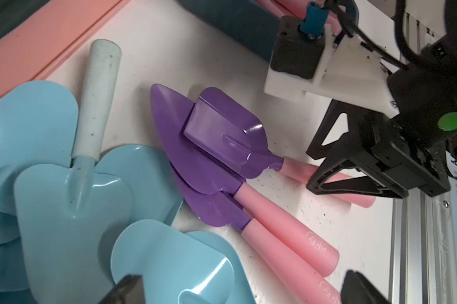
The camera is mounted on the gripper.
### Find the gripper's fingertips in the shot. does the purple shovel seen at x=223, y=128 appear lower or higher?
higher

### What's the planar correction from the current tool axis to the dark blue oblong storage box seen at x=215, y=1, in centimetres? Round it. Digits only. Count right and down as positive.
-3, -7

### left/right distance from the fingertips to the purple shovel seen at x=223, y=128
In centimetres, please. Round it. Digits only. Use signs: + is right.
-2

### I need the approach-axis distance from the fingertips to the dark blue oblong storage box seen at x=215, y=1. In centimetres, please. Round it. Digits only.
27

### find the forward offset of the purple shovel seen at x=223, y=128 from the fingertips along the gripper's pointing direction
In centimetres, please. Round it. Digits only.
16

